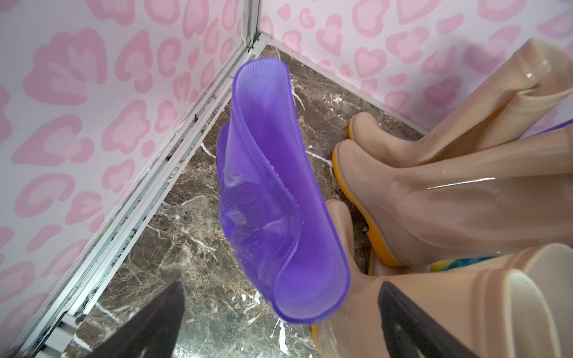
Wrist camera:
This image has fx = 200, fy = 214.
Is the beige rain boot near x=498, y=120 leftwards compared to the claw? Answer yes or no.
No

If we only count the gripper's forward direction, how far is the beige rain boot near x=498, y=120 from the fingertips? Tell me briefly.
Close to 0.178m.

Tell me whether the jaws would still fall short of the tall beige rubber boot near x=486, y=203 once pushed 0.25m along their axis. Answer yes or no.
No

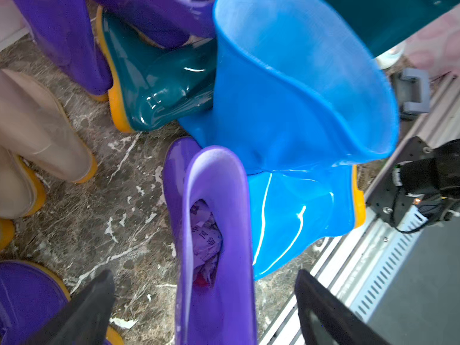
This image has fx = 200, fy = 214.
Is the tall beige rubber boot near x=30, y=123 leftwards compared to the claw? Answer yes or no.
Yes

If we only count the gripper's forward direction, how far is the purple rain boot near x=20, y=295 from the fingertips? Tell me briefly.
Close to 0.110m.

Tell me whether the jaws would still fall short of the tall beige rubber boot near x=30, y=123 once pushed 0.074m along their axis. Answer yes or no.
Yes

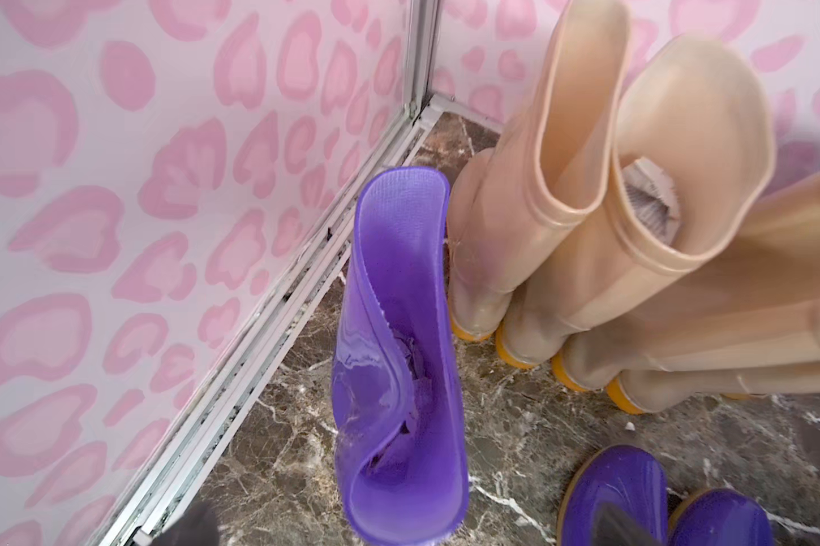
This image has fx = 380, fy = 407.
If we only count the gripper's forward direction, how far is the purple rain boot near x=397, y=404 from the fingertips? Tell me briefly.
Close to 0.055m.

